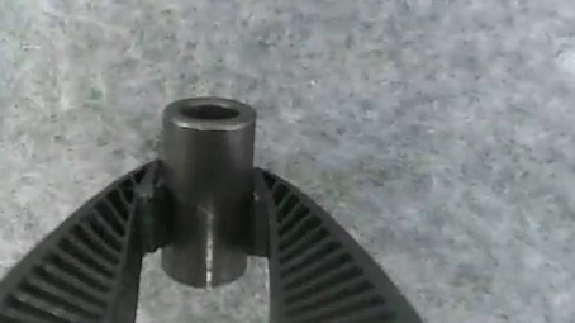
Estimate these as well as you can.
Could you tell me how long the black cylindrical metal sleeve is in the real world? Tell me briefly. 0.04 m or so.
Quick one: is the black cylindrical metal sleeve under 0.04 m wide? yes
The black cylindrical metal sleeve — depth? Tell me briefly. 0.11 m.
